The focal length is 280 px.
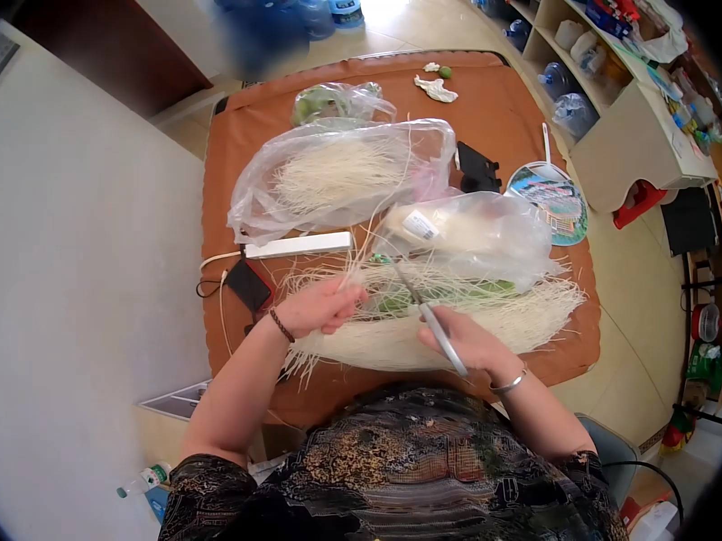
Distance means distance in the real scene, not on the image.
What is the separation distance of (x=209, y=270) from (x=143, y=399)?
0.576 meters

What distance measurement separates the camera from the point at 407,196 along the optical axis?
54.8 cm

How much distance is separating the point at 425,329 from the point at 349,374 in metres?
0.290

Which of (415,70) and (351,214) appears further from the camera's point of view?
(415,70)

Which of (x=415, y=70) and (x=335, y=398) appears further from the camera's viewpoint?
(x=415, y=70)

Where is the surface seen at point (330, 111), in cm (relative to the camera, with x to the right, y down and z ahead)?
(-6.9, -38.8, 59.5)

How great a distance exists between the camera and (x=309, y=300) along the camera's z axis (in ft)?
1.124

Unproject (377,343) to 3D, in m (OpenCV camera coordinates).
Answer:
(0.030, 0.127, 0.474)

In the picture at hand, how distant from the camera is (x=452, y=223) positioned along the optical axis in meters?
0.472

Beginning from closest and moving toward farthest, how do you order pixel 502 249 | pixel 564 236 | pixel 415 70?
1. pixel 502 249
2. pixel 564 236
3. pixel 415 70

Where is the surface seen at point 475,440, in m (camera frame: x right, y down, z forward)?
(0.115, 0.166, 0.220)

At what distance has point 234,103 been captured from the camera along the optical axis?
0.685 m

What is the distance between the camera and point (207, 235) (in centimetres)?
61.0

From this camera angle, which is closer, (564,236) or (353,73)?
(564,236)

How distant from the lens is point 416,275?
1.663 feet

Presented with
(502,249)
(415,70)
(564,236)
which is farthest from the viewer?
(415,70)

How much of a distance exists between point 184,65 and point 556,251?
8.267 ft

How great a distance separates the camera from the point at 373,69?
24.48 inches

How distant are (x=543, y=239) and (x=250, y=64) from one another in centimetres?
263.8

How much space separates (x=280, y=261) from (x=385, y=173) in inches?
11.70

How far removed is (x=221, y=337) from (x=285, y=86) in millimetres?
697

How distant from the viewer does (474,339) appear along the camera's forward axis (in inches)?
12.63

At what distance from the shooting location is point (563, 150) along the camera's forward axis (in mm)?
1271
